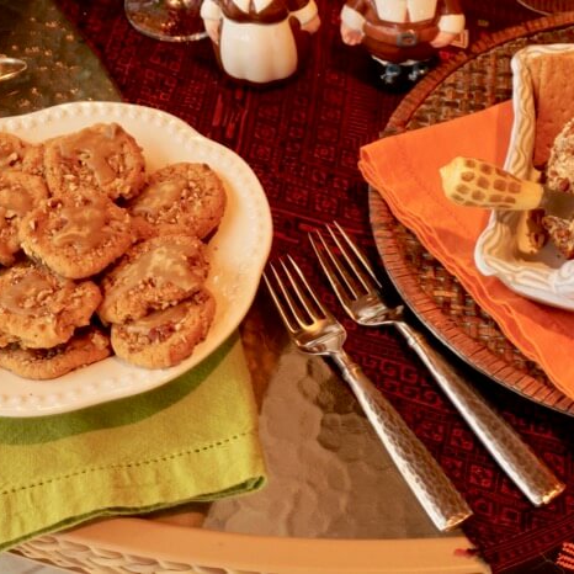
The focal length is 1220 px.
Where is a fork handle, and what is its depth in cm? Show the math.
Location: (488, 425)
Opposite edges: (399, 322), (552, 499)
Apparent span = √((552 - 399)² + (499 - 322)²) = 234 px
Actual span ≈ 11.4 cm
Depth = focal length · actual span / apparent span = 1220 · 11.4 / 234 = 59.4 cm
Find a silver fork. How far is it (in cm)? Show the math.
Location: (445, 375)
Opposite edges: (314, 234), (553, 498)
Apparent span = √((553 - 314)² + (498 - 234)²) = 356 px
Actual span ≈ 17.9 cm
Depth = focal length · actual span / apparent span = 1220 · 17.9 / 356 = 61.3 cm
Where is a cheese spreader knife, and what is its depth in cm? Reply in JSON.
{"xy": [505, 190], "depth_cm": 56.0}
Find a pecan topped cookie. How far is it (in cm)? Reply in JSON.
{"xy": [31, 307], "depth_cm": 55.9}
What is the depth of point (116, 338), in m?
0.571
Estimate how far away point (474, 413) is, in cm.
60.2
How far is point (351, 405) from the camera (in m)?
0.622
